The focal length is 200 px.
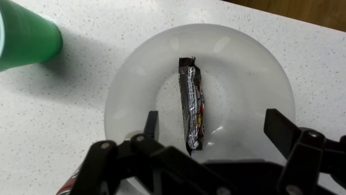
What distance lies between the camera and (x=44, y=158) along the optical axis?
30.1 centimetres

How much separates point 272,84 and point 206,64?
96 mm

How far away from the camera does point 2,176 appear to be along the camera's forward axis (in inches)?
12.00

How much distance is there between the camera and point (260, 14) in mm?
270

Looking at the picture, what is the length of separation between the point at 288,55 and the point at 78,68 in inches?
11.68

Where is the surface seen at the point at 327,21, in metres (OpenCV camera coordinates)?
(0.695, -0.334, 0.902)

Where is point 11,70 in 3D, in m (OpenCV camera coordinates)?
(-0.228, -0.034, 0.276)

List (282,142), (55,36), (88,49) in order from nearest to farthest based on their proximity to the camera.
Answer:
(282,142) < (55,36) < (88,49)

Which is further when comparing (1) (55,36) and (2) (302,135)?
(1) (55,36)

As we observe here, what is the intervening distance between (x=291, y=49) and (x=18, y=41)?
32.2 centimetres

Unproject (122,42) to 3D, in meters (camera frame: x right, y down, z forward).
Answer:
(-0.072, -0.073, 0.273)

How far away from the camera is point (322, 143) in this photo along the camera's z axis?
0.103m

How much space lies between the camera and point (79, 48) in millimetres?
273

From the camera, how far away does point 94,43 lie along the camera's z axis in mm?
272

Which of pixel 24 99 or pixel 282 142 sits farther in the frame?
pixel 24 99

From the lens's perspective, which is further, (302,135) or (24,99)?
(24,99)

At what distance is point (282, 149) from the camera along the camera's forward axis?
0.438 feet

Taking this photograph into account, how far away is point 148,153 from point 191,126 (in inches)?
5.89

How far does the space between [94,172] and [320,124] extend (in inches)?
13.20

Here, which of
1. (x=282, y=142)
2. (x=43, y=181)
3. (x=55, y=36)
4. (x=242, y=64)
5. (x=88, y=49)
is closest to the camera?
(x=282, y=142)

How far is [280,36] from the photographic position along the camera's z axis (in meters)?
0.276

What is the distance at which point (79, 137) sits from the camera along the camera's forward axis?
0.296m

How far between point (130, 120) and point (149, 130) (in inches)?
4.43
